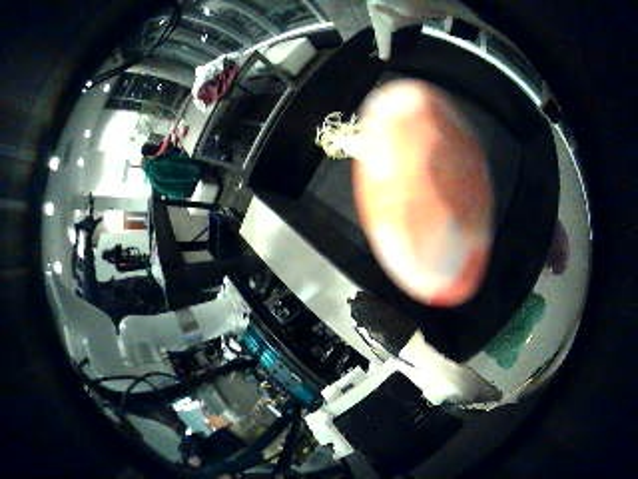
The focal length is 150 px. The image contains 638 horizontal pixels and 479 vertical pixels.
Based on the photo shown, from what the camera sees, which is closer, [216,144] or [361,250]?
[361,250]

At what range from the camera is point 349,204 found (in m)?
0.275

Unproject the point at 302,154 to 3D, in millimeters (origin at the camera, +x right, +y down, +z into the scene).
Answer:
(-28, -151, 257)

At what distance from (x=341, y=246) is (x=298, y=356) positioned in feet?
0.945

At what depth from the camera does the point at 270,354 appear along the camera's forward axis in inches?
12.64

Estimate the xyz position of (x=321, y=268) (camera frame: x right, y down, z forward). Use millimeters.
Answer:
(11, 68, 313)

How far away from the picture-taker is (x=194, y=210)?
153.3 centimetres

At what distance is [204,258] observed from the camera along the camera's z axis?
1.941 meters

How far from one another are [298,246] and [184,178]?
1.807 meters

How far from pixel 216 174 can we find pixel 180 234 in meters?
1.533

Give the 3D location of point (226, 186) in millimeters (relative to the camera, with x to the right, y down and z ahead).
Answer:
(-1128, -620, 1642)

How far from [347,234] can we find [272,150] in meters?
0.195

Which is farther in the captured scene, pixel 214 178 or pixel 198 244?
pixel 214 178

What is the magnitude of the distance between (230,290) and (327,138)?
1.449 feet

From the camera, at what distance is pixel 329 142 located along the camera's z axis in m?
0.249

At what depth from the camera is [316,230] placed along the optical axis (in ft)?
0.675

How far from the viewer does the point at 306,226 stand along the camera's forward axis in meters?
0.197

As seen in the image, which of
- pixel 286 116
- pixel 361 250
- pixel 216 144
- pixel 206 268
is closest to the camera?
pixel 286 116

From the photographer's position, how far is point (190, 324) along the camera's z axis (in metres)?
0.253

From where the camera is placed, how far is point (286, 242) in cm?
35.7

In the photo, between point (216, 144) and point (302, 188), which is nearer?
point (302, 188)

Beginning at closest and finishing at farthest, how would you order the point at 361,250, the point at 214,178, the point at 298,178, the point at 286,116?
1. the point at 286,116
2. the point at 361,250
3. the point at 298,178
4. the point at 214,178

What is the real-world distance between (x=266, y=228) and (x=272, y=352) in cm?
32.8
